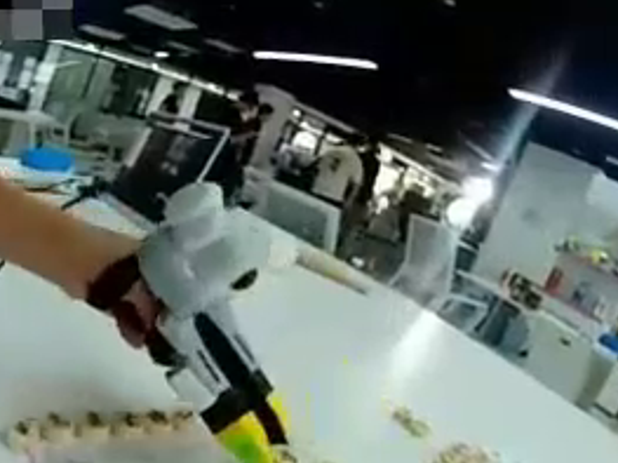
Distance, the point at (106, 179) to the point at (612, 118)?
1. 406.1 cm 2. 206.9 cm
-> 1. 406.1 cm
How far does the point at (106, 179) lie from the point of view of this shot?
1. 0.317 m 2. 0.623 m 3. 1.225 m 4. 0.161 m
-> 3. 1.225 m
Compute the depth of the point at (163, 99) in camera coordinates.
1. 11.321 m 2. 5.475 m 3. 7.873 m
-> 2. 5.475 m
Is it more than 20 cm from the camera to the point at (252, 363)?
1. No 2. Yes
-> 2. Yes
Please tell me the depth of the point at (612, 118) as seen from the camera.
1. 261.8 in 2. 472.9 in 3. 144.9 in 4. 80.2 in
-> 3. 144.9 in
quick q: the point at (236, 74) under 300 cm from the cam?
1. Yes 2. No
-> 2. No
